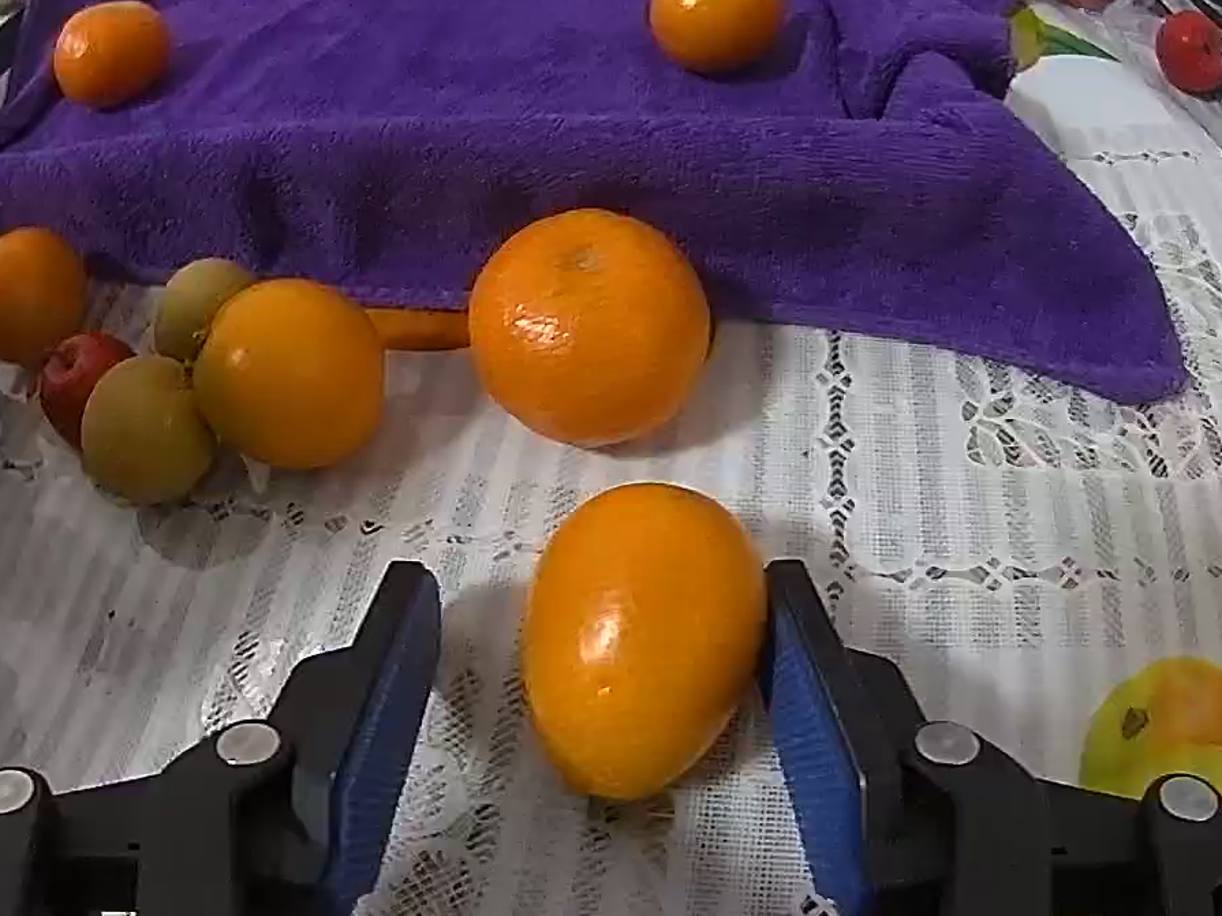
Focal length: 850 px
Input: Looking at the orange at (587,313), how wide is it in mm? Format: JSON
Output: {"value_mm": 38}
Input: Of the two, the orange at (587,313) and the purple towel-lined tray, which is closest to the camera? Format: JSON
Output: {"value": "orange"}
